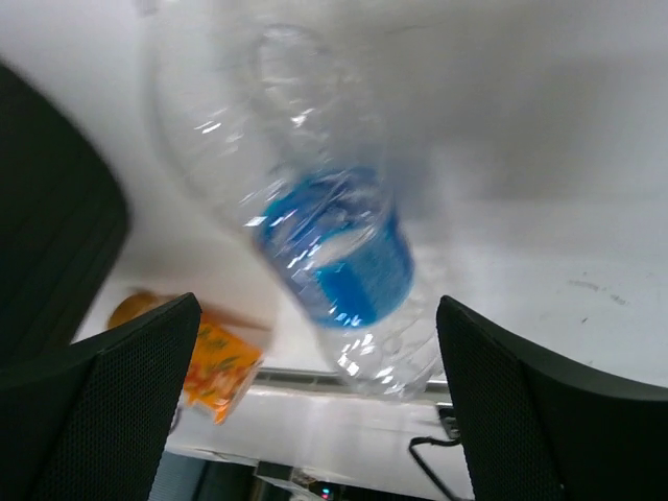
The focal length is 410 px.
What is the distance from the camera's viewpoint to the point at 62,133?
18.9 centimetres

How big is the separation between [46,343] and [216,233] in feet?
0.332

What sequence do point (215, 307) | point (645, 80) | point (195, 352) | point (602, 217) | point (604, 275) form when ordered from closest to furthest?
point (645, 80)
point (602, 217)
point (604, 275)
point (195, 352)
point (215, 307)

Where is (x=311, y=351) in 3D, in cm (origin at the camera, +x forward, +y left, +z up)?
(35.9, 2.0, -8.3)

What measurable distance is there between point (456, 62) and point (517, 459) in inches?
4.70

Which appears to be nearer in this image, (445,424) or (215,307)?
(215,307)

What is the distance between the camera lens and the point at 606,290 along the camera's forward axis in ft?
0.696

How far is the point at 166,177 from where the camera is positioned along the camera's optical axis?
21.4cm

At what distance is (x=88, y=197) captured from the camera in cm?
20.2

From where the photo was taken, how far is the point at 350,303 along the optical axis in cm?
15.5

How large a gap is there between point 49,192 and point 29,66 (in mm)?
54

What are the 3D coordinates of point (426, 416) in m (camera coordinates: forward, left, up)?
(0.422, -0.095, -0.166)

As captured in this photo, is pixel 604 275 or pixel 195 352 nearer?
pixel 604 275

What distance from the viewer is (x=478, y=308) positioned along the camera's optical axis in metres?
0.250

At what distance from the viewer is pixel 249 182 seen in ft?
0.667

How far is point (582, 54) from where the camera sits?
126 millimetres

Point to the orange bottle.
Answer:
(198, 359)

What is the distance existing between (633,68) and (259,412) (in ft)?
1.763
